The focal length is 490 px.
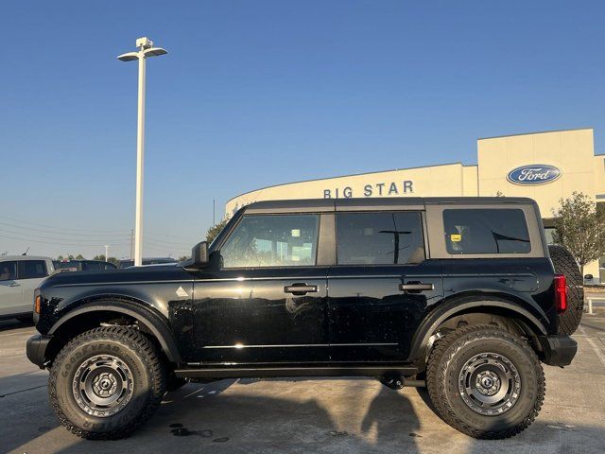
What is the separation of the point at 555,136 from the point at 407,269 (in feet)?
97.7

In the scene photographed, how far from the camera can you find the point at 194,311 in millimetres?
4320

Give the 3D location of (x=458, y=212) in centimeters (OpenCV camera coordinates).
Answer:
(146, -14, 461)

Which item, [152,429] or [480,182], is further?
[480,182]

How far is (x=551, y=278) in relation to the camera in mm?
4289

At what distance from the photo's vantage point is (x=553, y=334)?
4293 millimetres

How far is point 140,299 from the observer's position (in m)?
4.36

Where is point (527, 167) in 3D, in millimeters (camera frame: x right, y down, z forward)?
(13789, -3629, 30266)

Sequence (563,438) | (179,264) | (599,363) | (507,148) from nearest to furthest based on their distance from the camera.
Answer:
(563,438), (179,264), (599,363), (507,148)

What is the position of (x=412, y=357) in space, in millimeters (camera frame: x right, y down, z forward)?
(954, 1134, 4270)

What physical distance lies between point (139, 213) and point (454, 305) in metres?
12.3

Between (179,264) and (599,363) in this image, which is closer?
(179,264)

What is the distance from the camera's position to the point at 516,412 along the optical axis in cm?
414

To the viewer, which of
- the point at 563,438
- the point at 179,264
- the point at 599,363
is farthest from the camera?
the point at 599,363

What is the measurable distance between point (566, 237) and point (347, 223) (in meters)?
23.3

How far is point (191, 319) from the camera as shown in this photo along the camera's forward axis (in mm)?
4316

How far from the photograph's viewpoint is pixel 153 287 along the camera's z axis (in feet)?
14.4

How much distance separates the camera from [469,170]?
3228 centimetres

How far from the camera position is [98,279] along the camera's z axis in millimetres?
4469

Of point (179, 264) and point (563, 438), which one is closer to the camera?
point (563, 438)

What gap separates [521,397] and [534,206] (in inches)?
67.6

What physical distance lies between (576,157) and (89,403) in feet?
103

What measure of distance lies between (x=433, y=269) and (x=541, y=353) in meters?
1.27
